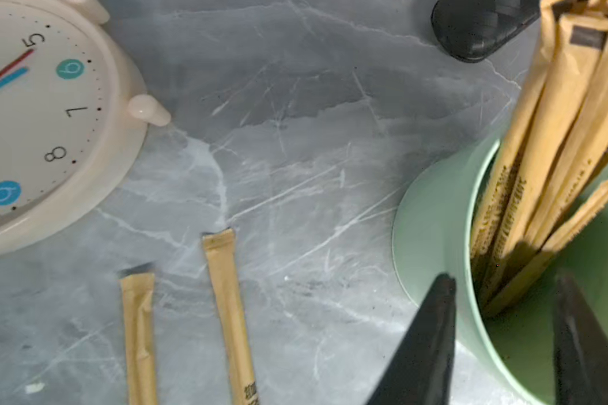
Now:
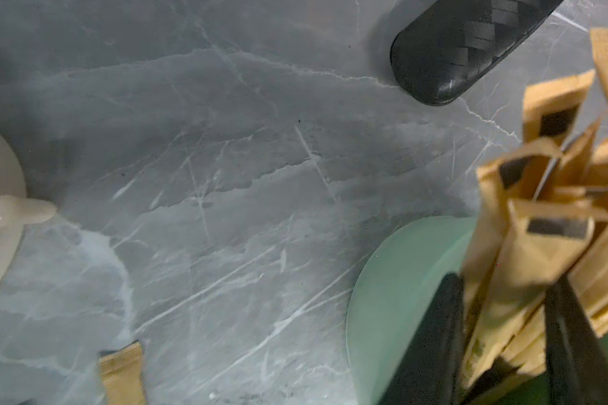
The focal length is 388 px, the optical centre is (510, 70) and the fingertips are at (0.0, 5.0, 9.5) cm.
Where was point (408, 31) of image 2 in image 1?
out of view
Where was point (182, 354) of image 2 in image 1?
[264, 243]
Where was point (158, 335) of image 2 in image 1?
[245, 225]
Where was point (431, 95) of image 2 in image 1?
[466, 51]
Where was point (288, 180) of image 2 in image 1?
[346, 114]
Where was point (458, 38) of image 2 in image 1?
[489, 4]
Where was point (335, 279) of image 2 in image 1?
[384, 197]
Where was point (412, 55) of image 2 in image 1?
[451, 16]
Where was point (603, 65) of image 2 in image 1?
out of view
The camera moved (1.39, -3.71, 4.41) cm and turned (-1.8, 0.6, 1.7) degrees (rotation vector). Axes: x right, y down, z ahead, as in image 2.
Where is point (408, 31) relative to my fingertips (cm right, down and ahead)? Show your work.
Match in image 1: out of view, so can't triangulate
Depth ≈ 25.3 cm
Right of the camera ≈ -6.7 cm
Down from the camera ≈ -2.4 cm
Offset = (right, down, depth) - fingertips = (-6.7, -2.4, 25.3) - (0.0, 5.0, 9.5) = (-6.7, -7.4, 15.8) cm
If I closed now, would that point be between the fingertips? no
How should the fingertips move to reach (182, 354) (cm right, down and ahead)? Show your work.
Match in image 1: (264, 243)
Lens distortion: small
With the camera's turn undone = (264, 243) rotated by (1.8, -0.6, -1.7) degrees = (267, 237)
Disparity in y = 237 - 354 = -117 px
Pixels from centre = 237 - 70 = 167 px
Depth = (focal length * move down - pixels from centre * move ahead) / disparity = (388 * (-3.71) - 167 * 4.41) / (-117) = (-1439.48 - 736.47) / (-117) = -2175.95 / (-117) = 18.6 cm
Right of the camera ≈ -15.8 cm
Down from the camera ≈ 12.8 cm
Offset = (right, down, depth) - fingertips = (-15.8, 12.8, 18.6) - (0.0, 5.0, 9.5) = (-15.8, 7.8, 9.1) cm
If I closed now, would that point be between the fingertips? no
